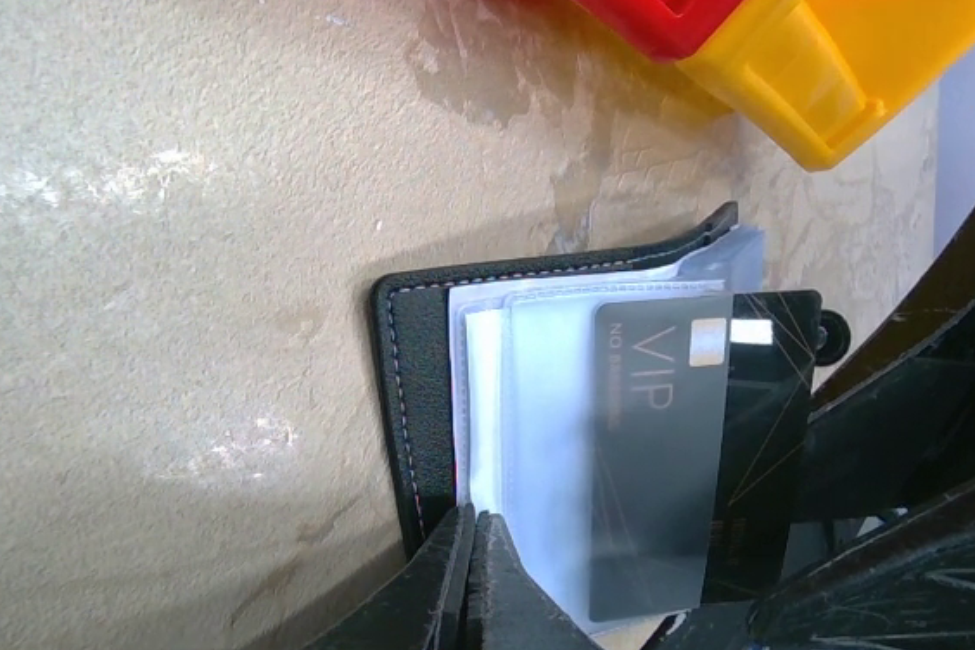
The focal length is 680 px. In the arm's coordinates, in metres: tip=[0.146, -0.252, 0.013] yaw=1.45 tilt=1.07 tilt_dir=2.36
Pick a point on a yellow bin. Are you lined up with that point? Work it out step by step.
Yellow bin: pixel (820, 68)
Where the gripper would land if lowered vertically: (451, 521)
Offset right in the image ≈ 0.102 m
Offset up in the image ≈ 0.120 m
Image right, in the arm's axes = (cos(yaw), sin(yaw)) = (cos(1.45), sin(1.45)) = (0.121, 0.993)
Image up, in the arm's axes = (-sin(yaw), cos(yaw)) = (-0.993, 0.121)
Move = offset right × image right + offset up × image up = 0.102 × (0.121, 0.993) + 0.120 × (-0.993, 0.121) = (-0.107, 0.116) m
Goal = tip + move = (0.146, -0.252) + (-0.107, 0.116) = (0.039, -0.136) m
Distance to move = √((-0.107)² + 0.116²) = 0.158 m
Lined up (within 0.02 m)? 0.158 ≥ 0.02, so no
